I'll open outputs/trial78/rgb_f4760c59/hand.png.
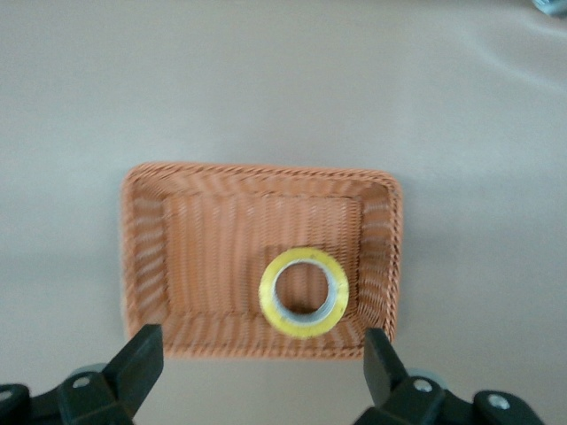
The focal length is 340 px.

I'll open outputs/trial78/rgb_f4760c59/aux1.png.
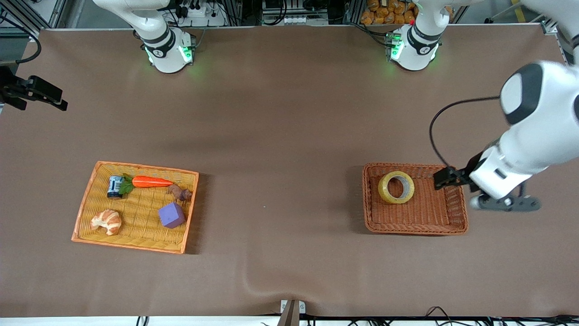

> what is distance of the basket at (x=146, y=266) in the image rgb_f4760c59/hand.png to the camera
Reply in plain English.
The camera is 0.444 m from the basket at (x=146, y=266) in the image rgb_f4760c59/hand.png.
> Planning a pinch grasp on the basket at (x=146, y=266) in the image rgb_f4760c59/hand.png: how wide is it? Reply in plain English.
Roughly 0.243 m.
